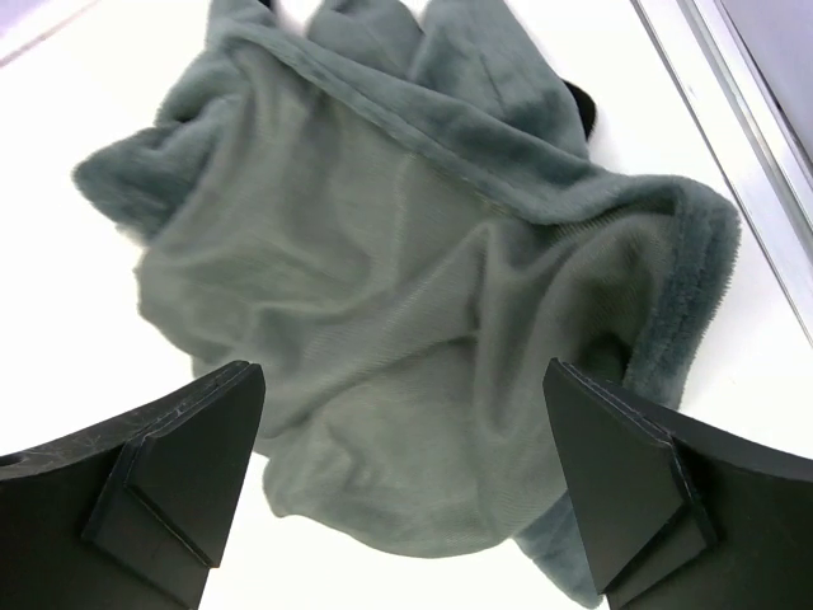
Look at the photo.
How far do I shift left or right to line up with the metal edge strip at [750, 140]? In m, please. 0.223m right.
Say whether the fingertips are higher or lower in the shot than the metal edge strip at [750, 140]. Lower.
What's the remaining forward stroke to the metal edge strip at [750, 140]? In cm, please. 19.6cm.
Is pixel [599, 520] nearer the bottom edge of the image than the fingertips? Yes.
